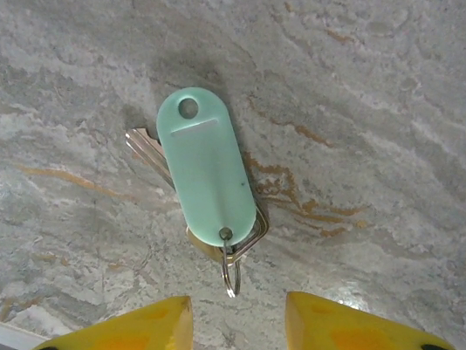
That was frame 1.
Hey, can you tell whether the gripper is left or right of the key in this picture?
right
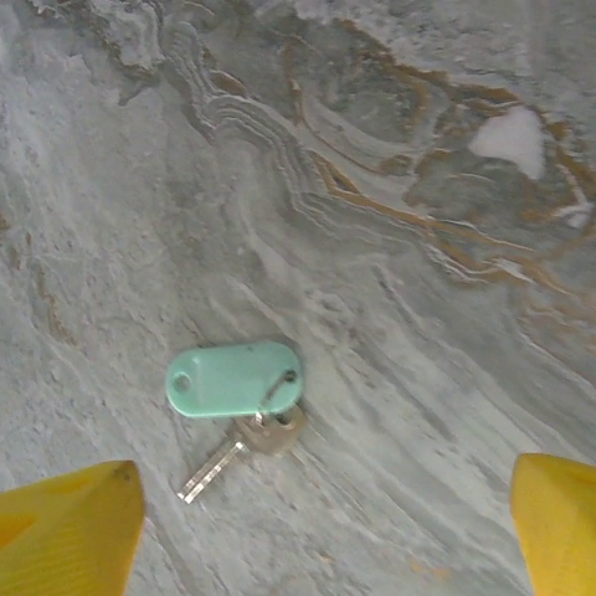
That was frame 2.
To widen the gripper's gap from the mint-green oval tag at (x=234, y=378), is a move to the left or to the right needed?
right
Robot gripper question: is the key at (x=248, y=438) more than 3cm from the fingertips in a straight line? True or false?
true
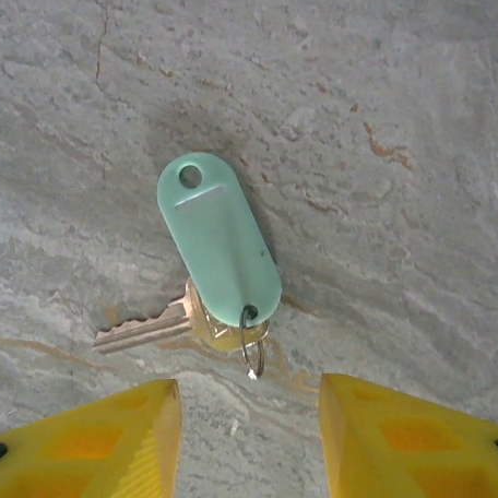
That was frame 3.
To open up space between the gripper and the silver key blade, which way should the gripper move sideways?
right
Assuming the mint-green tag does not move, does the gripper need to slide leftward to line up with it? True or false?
true
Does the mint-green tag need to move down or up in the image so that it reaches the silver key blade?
down
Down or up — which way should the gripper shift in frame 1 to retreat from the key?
down
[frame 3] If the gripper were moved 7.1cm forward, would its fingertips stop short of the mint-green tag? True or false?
false
